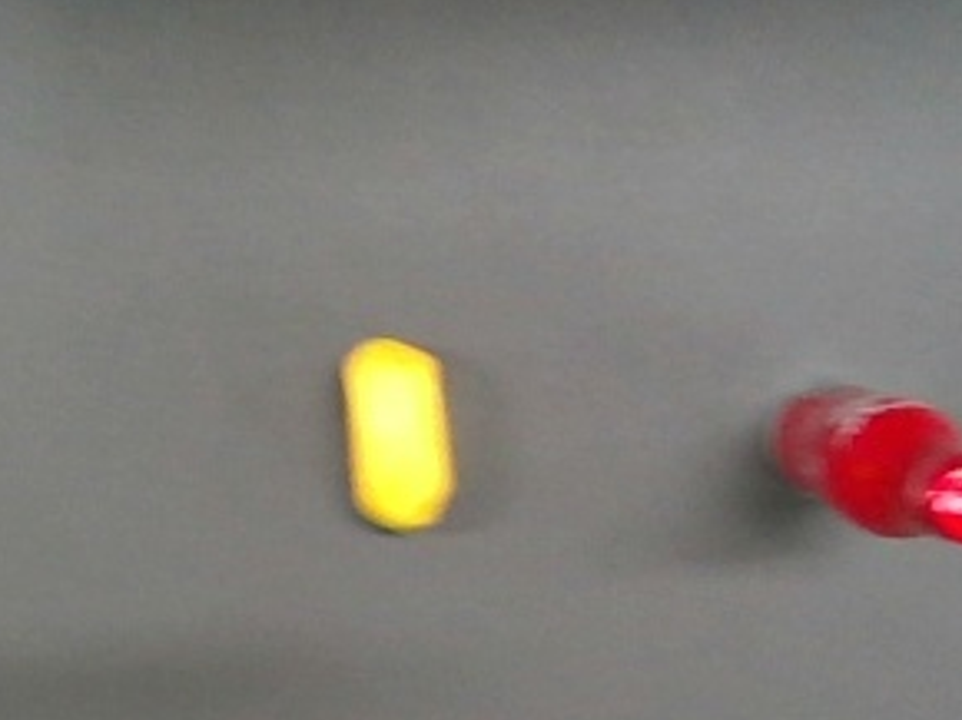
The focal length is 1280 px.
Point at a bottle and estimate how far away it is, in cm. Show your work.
Position in the image: (880, 459)
Endpoints: (866, 528), (927, 407)
Span in pixels = √((927 - 866)² + (528 - 407)²) = 136 px
True span ≈ 4.9 cm
Distance from the camera = focal length × true span / span in pixels = 1280 × 4.9 / 136 = 46.1 cm
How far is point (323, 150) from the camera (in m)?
0.557
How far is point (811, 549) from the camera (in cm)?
58.7
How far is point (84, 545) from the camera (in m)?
0.586
